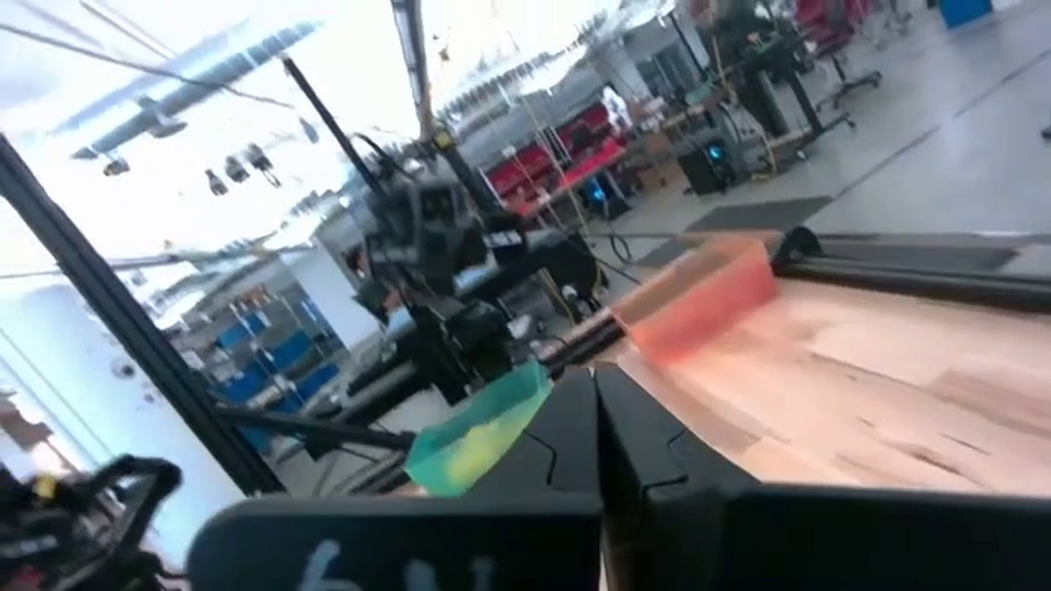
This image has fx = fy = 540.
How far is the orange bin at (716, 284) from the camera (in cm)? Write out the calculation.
Actual span ~ 19.3 cm
Opposite edges: (633, 341), (766, 250)
Span in the image = sqrt((766 - 633)**2 + (341 - 250)**2) = 161 px
Depth = focal length * actual span / span in the image = 540 * 19.3 / 161 = 64.7 cm
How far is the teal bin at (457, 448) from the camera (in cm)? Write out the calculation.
Actual span ~ 21.1 cm
Opposite edges: (418, 485), (542, 368)
Span in the image = sqrt((542 - 418)**2 + (485 - 368)**2) = 170 px
Depth = focal length * actual span / span in the image = 540 * 21.1 / 170 = 67.0 cm
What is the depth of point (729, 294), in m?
0.641
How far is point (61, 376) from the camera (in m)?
3.524
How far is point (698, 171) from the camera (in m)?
4.512
